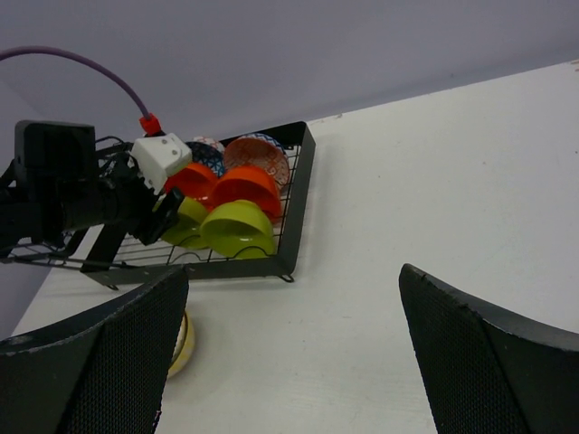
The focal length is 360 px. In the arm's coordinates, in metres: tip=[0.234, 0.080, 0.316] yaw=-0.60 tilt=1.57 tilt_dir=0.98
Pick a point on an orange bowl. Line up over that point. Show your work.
Orange bowl: pixel (248, 183)
Where the gripper would land: (411, 412)
Gap right in the image: about -0.165 m
Gap up in the image: about 0.304 m
Image right, in the arm's axes = (cos(yaw), sin(yaw)) = (cos(-0.60), sin(-0.60)) = (0.825, -0.565)
Image up, in the arm's axes = (-sin(yaw), cos(yaw)) = (0.565, 0.825)
Move = gap right * image right + gap up * image up = -0.165 * (0.825, -0.565) + 0.304 * (0.565, 0.825) = (0.036, 0.344) m
New position = tip + move = (0.234, 0.080) + (0.036, 0.344) = (0.270, 0.424) m
Distance to move = sqrt(0.036^2 + 0.344^2) = 0.346 m
Lined up before moving (within 0.02 m)? 0.346 >= 0.02, so no
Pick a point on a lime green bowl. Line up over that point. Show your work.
Lime green bowl: pixel (238, 231)
Where the gripper would land: (411, 412)
Gap right in the image: about -0.201 m
Gap up in the image: about 0.257 m
Image right, in the arm's axes = (cos(yaw), sin(yaw)) = (cos(-0.60), sin(-0.60)) = (0.825, -0.565)
Image up, in the arm's axes = (-sin(yaw), cos(yaw)) = (0.565, 0.825)
Move = gap right * image right + gap up * image up = -0.201 * (0.825, -0.565) + 0.257 * (0.565, 0.825) = (-0.021, 0.326) m
New position = tip + move = (0.234, 0.080) + (-0.021, 0.326) = (0.213, 0.406) m
Distance to move = sqrt((-0.021)^2 + 0.326^2) = 0.327 m
Lined up before moving (within 0.02 m)? 0.327 >= 0.02, so no
